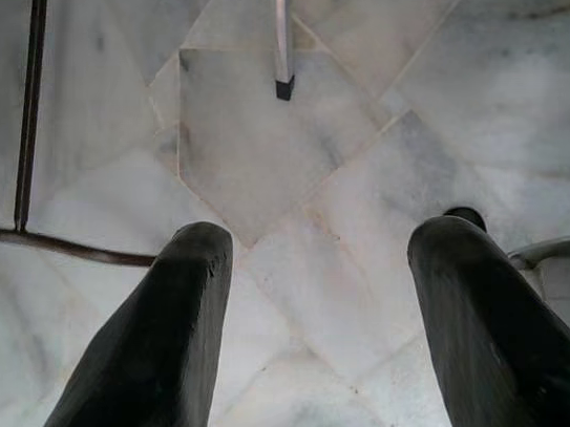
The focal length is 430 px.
How far into the scene is point (444, 144), counting from the camera (centimetres)? Roughly is fine. about 60cm
How far into the scene is point (441, 377), counting from the camera (centimetres)? Roughly is fine. about 9cm
How far into the scene is point (139, 215), counting from the camera (centimetres)? Roughly is fine. about 71cm
How far into the scene is point (536, 46), counting from the camera (centimetres)? Roughly is fine. about 56cm
